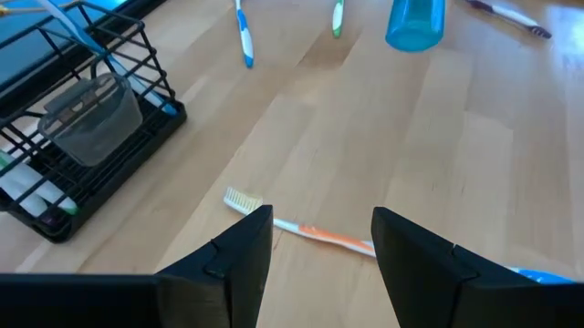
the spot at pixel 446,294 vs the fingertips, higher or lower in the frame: lower
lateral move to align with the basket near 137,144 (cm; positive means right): -15.6
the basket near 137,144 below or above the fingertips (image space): above
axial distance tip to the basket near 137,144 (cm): 16.5
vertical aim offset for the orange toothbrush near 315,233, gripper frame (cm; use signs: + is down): +7.1
